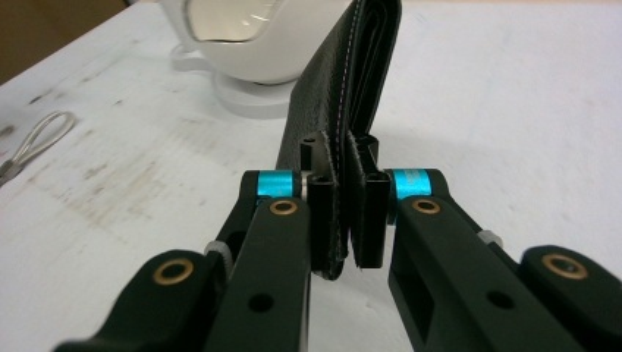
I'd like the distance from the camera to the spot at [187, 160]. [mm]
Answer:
Depth: 268 millimeters.
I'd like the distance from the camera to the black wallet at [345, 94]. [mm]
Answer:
Depth: 102 millimeters.
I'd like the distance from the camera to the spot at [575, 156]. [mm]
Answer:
Depth: 183 millimeters.
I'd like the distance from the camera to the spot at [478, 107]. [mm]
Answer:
Depth: 227 millimeters.
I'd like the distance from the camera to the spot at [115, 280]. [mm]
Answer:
Depth: 206 millimeters.
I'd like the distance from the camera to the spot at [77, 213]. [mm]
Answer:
Depth: 259 millimeters.
